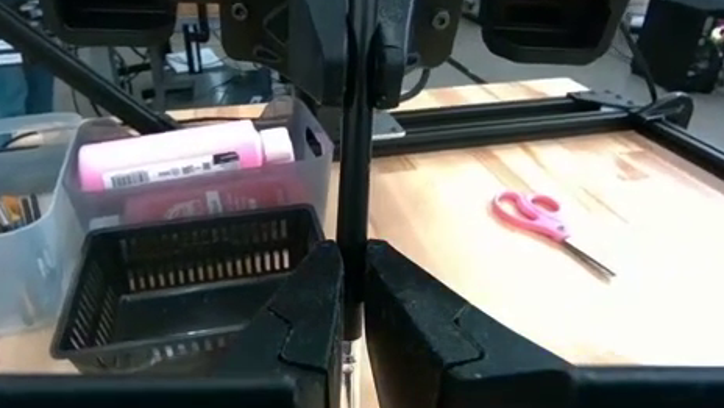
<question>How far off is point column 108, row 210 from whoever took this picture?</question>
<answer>0.353 metres</answer>
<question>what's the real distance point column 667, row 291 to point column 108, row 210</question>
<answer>0.401 metres</answer>
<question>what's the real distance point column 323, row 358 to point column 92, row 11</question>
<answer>0.149 metres</answer>
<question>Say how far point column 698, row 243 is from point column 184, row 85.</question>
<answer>2.420 metres</answer>
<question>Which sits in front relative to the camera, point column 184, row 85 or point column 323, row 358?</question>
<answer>point column 323, row 358</answer>
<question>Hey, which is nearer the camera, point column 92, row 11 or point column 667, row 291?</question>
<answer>point column 92, row 11</answer>
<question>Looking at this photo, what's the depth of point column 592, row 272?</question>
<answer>0.393 metres</answer>
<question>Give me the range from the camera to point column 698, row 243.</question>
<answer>0.428 metres</answer>
